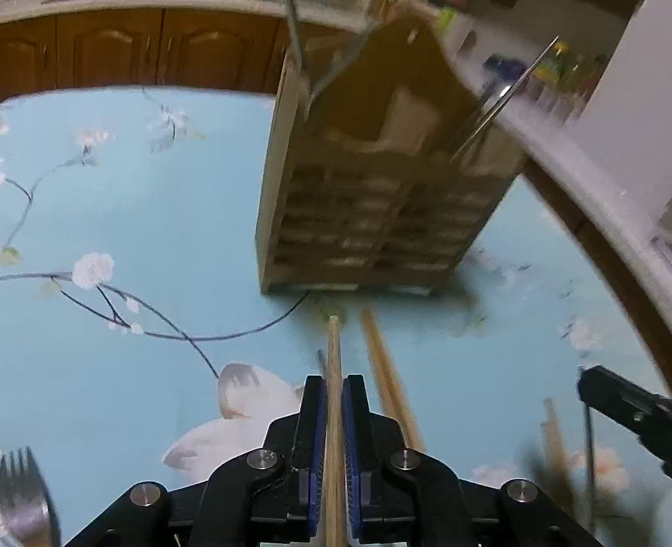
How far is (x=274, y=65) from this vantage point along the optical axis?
1078 millimetres

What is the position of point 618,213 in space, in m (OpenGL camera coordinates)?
(0.464, 0.104, -0.493)

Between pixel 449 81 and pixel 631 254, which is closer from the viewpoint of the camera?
pixel 449 81

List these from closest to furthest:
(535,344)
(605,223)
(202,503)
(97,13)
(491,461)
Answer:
(202,503)
(491,461)
(535,344)
(605,223)
(97,13)

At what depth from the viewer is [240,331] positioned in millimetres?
222

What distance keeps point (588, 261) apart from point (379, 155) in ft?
1.354

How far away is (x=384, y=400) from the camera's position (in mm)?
217

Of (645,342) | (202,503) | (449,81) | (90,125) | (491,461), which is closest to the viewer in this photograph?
(202,503)

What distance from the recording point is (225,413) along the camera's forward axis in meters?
0.184

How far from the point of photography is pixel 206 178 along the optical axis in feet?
1.038

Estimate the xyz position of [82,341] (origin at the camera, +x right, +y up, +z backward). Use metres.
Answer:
(-0.146, -0.037, -0.182)

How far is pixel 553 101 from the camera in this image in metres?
0.889

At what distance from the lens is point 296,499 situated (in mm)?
70

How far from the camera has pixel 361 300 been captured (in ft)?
0.880

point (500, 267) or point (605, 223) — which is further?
point (605, 223)

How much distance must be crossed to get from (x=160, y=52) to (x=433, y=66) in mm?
1077

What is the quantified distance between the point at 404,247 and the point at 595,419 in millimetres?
224

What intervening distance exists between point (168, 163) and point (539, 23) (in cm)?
148.1

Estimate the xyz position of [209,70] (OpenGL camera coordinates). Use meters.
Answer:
(-0.393, 0.643, -1.028)

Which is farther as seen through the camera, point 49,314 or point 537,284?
point 537,284

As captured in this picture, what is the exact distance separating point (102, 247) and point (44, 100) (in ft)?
1.061

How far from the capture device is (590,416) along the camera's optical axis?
251mm

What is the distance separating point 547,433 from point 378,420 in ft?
0.684
